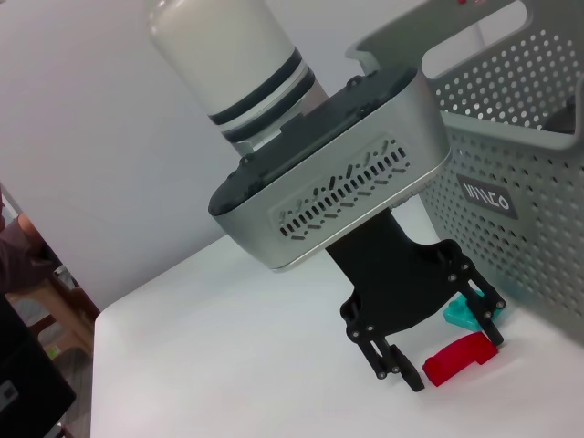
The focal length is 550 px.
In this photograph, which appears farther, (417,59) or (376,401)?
(417,59)

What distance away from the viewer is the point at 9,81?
640mm

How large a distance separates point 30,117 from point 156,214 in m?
0.189

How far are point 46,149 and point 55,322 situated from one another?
1959mm

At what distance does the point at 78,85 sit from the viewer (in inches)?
26.04

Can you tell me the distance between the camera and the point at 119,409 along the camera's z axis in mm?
513

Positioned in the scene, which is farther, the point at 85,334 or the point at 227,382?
the point at 85,334

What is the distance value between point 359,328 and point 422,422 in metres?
0.076

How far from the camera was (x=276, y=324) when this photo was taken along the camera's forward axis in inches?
20.19

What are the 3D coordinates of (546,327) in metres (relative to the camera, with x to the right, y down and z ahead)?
(0.163, 0.069, 0.366)

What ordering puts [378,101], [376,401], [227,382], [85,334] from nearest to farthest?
[378,101], [376,401], [227,382], [85,334]

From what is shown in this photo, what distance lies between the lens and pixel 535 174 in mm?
277

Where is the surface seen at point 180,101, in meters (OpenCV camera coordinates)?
(-0.148, -0.152, 0.700)

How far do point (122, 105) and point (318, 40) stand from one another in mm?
261

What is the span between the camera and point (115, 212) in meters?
0.725

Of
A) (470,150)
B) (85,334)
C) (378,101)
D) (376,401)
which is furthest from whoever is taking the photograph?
(85,334)

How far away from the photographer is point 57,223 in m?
0.711

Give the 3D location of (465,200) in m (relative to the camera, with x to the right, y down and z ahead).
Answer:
(0.112, -0.015, 0.370)

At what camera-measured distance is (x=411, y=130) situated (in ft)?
0.775

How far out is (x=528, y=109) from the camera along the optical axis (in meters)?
0.518

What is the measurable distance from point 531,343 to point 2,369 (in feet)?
2.072

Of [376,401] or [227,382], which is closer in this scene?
[376,401]

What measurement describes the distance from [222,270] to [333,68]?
1.009ft
